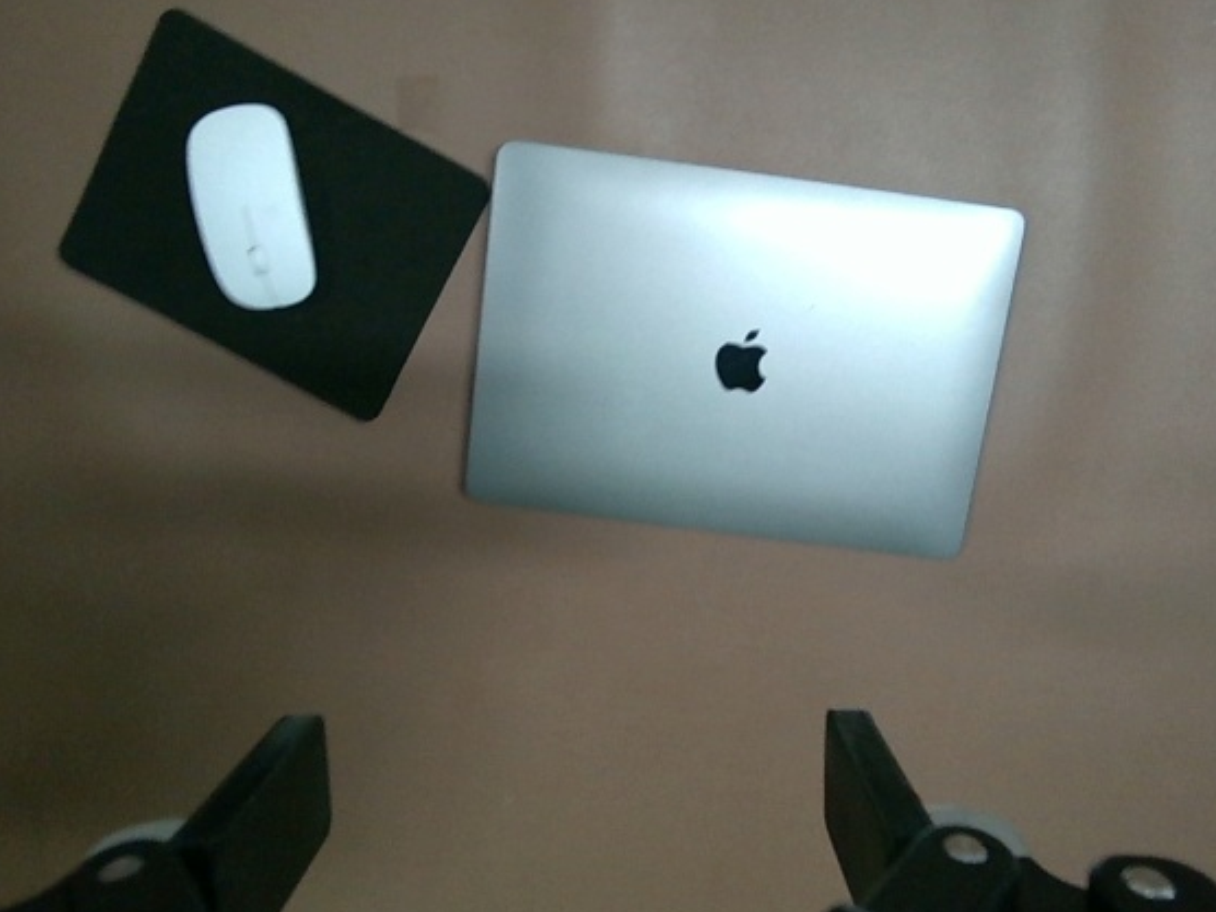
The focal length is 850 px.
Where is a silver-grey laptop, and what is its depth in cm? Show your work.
Position in the image: (727, 351)
Edge pixels: (482, 318), (991, 386)
Size in the image = sqrt((991 - 482)^2 + (386 - 318)^2) = 514 px
True size: about 30.1 cm
Distance from the camera = focal length * true size / size in the image = 850 * 30.1 / 514 = 49.8 cm
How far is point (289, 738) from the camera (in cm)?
13.8
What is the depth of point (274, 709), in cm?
53.5
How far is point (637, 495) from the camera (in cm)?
50.8
